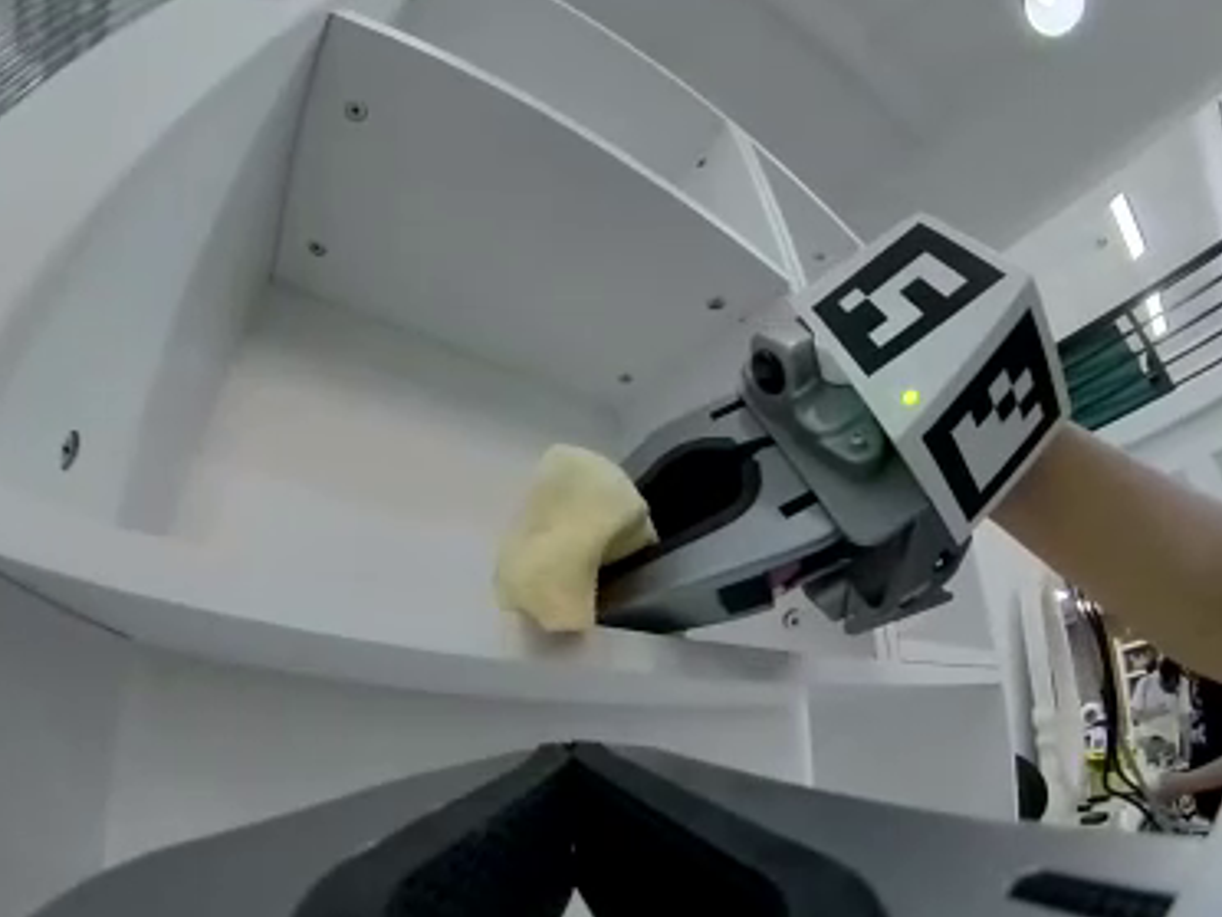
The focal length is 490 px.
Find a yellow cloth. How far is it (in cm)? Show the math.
Location: (586, 514)
Edges: (536, 624), (615, 465)
Apparent size = √((615 - 536)² + (624 - 465)²) = 178 px
Actual size ≈ 5.9 cm
Distance = focal length · actual size / apparent size = 490 · 5.9 / 178 = 16.2 cm
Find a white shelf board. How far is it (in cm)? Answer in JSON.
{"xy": [468, 218], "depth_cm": 33.6}
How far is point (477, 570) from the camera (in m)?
0.40
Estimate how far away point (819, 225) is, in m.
0.61
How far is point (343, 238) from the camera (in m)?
0.35
